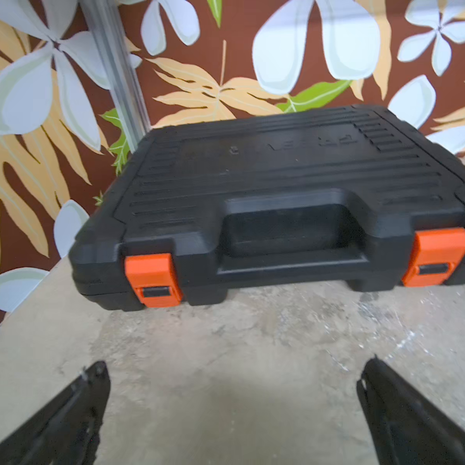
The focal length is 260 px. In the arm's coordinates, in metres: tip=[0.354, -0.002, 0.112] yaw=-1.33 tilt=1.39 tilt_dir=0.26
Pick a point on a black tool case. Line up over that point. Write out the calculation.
Black tool case: pixel (290, 209)
Where the gripper would land: (256, 463)
Error right in the picture ≈ 0.040 m
Error up in the picture ≈ 0.143 m
Picture right, in the arm's axes = (cos(yaw), sin(yaw)) = (cos(-1.33), sin(-1.33)) = (0.238, -0.971)
Picture up, in the arm's axes = (-sin(yaw), cos(yaw)) = (0.971, 0.238)
Move = error right × picture right + error up × picture up = 0.040 × (0.238, -0.971) + 0.143 × (0.971, 0.238) = (0.148, -0.005) m
New position = tip + move = (0.354, -0.002) + (0.148, -0.005) = (0.502, -0.007) m
Distance to move = √(0.148² + (-0.005)²) = 0.148 m
Already lined up (within 0.02 m)? 0.148 ≥ 0.02, so no
